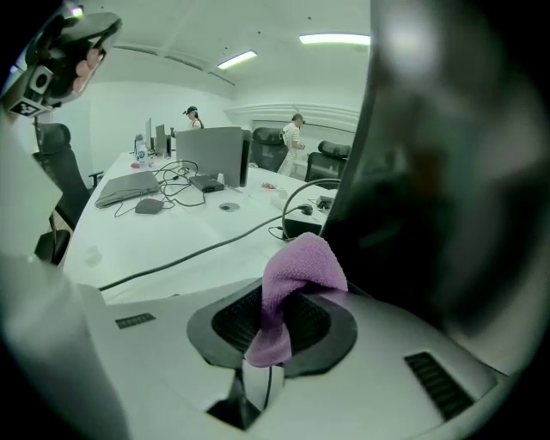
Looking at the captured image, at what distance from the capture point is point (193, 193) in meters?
0.47

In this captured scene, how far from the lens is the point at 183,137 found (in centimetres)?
70.2

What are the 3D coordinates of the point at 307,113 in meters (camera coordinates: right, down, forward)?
(0.784, -2.494, 2.601)

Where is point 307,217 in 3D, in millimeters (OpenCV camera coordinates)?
(93, 4, 365)

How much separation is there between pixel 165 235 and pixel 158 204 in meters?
0.15

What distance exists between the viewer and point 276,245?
295 mm

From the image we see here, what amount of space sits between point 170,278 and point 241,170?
45.7 centimetres

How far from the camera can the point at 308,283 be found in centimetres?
7.3

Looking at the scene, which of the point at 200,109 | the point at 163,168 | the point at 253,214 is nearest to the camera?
the point at 253,214

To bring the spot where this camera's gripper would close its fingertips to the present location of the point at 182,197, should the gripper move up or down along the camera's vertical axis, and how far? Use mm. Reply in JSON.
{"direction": "up", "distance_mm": 126}

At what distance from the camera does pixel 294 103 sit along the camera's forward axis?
7.837ft

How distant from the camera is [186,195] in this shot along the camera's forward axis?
1.468 feet

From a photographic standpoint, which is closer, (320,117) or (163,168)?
(163,168)

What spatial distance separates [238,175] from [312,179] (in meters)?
1.10

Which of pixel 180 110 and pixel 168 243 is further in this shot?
pixel 180 110

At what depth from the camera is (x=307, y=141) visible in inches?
128.15

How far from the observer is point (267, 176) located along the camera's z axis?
95.8 cm

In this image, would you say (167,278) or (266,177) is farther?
(266,177)

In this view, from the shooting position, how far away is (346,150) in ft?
3.83

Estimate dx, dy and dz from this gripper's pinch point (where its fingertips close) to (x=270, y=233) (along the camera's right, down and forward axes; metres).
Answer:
(-0.004, -0.009, 0.226)

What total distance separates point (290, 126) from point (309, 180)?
1.42 m

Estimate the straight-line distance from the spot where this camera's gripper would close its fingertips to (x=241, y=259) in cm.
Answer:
15.4

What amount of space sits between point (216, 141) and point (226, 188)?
0.22 meters

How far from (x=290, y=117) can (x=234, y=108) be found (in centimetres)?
191.1

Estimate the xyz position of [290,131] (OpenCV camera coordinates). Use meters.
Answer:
(0.294, -1.549, 2.102)

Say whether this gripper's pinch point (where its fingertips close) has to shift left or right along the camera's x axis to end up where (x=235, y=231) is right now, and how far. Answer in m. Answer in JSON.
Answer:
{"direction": "left", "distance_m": 0.093}

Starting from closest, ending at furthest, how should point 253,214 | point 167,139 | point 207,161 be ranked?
point 253,214 < point 207,161 < point 167,139
